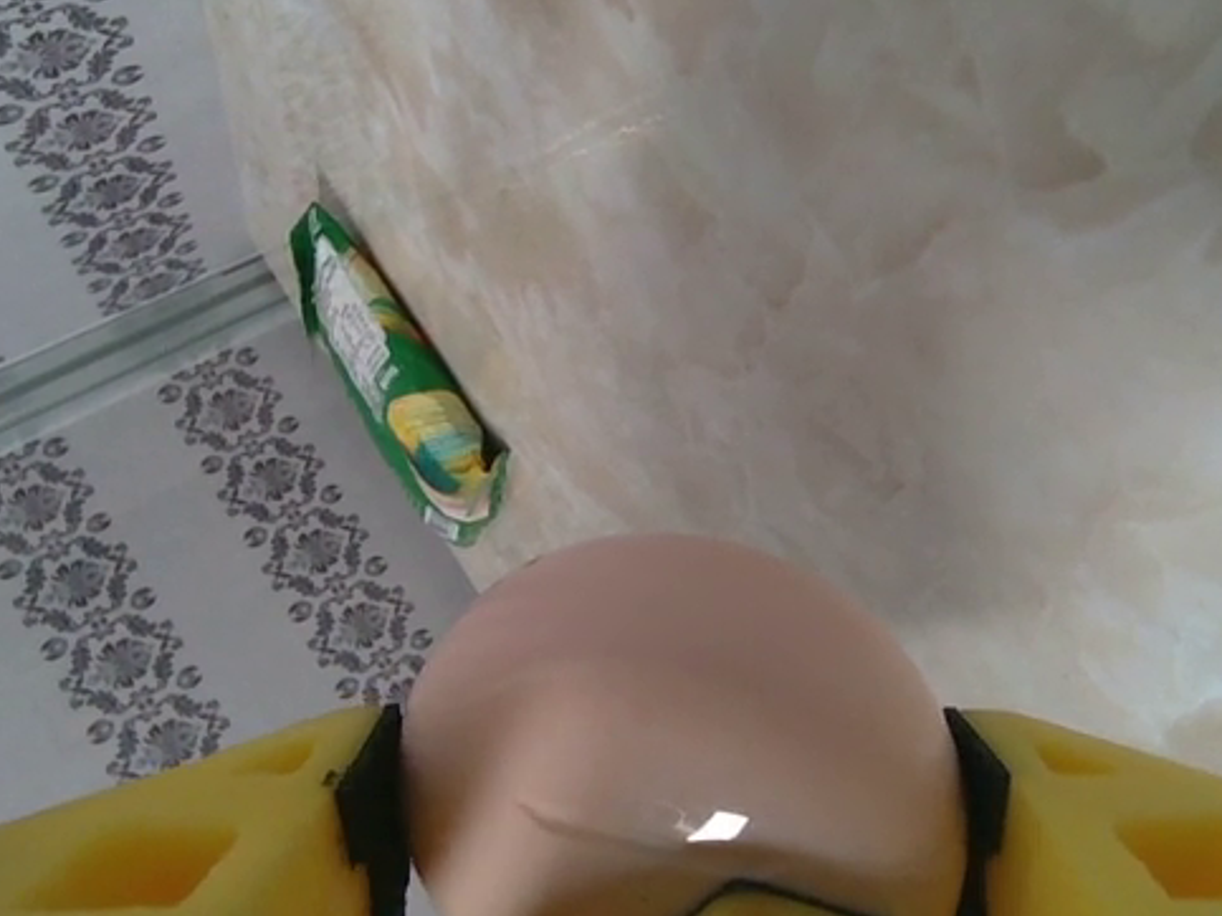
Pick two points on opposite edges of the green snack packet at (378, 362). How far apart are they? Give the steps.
Actual size: about 15.5 cm
Endpoints: (292, 242), (489, 518)
Size in pixels = sqrt((489 - 292)^2 + (518 - 242)^2) = 339 px
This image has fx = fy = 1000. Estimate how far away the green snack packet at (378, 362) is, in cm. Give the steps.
Depth = focal length * actual size / size in pixels = 1000 * 15.5 / 339 = 45.7 cm
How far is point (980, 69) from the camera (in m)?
0.14
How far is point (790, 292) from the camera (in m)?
0.20
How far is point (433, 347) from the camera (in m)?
0.43
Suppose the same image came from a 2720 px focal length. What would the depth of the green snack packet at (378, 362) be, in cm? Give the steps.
Depth = focal length * actual size / size in pixels = 2720 * 15.5 / 339 = 124.4 cm
